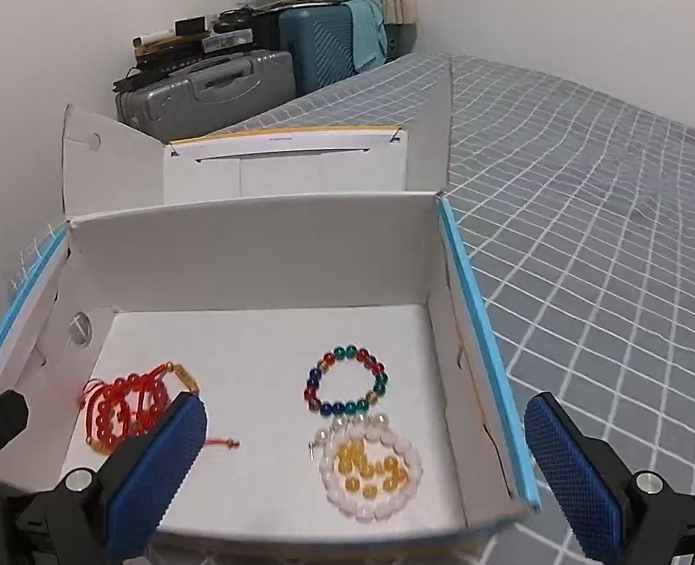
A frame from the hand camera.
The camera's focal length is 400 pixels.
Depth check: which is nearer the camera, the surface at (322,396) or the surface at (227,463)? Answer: the surface at (227,463)
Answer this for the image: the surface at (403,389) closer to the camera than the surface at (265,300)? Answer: yes
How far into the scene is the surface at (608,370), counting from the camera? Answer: 291 mm
